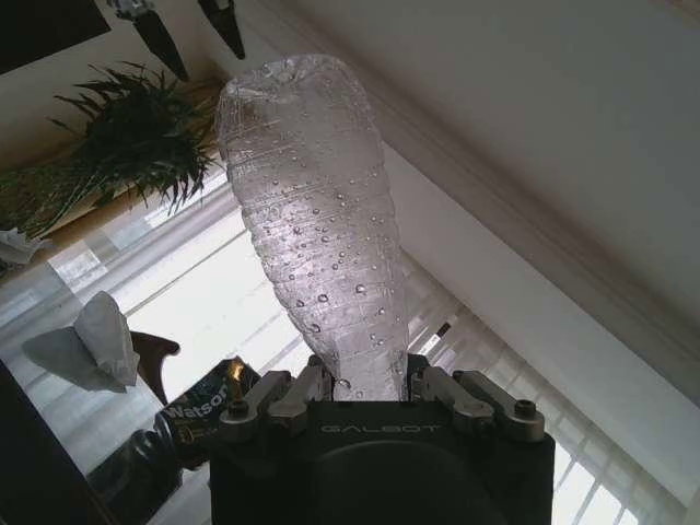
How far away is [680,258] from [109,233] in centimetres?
289.4

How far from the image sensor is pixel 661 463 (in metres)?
2.078

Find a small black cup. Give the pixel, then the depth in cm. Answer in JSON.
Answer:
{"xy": [179, 427], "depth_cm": 35.5}

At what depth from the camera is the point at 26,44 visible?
193.0cm

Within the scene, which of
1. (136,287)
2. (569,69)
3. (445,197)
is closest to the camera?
(569,69)

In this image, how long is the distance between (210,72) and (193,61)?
180 mm

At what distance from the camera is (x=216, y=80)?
3.003 metres

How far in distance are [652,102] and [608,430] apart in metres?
1.697

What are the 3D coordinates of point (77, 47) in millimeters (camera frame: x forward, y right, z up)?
(2281, -1452, 1175)

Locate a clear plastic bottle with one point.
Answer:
(316, 230)

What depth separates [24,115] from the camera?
7.666 ft

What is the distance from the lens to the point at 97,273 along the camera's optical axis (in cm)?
246.7

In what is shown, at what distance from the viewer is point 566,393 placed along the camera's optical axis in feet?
7.591

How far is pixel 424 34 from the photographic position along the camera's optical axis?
5.979 ft

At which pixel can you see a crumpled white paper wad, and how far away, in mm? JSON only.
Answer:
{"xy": [104, 327], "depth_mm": 395}

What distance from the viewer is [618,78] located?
138.0cm

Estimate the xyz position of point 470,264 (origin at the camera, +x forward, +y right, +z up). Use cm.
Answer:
(220.7, 64.3, 0.6)

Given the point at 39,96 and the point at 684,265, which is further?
the point at 39,96

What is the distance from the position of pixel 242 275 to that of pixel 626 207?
197.2cm

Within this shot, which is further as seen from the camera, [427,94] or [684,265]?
[427,94]
